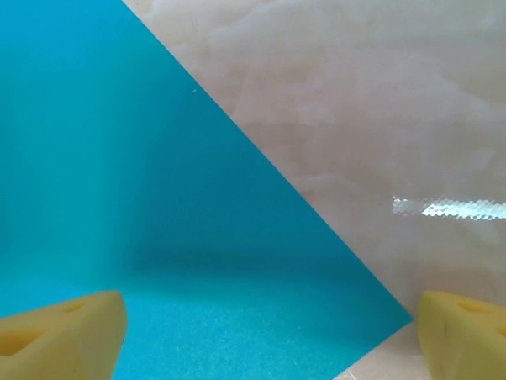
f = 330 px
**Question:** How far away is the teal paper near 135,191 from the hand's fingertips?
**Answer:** Approx. 0.06 meters.

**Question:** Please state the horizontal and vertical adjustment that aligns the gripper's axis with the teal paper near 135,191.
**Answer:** 0.04 meters to the left, 0.02 meters up.

